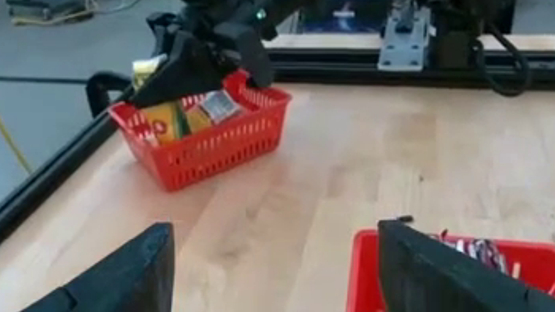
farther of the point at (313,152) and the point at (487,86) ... the point at (487,86)
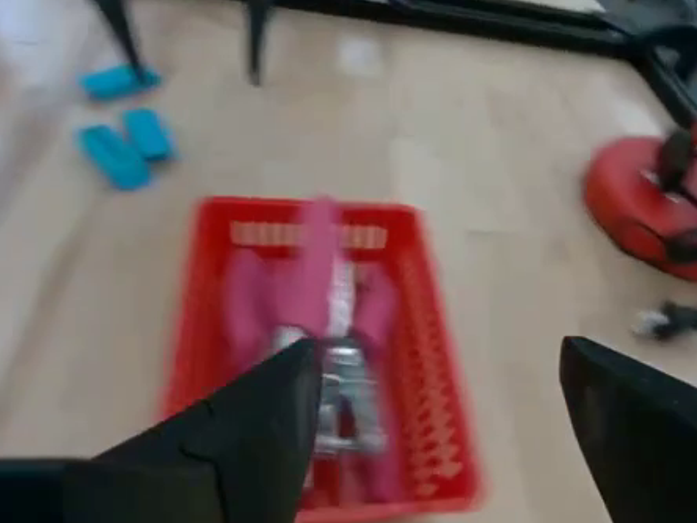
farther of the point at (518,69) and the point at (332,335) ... the point at (518,69)
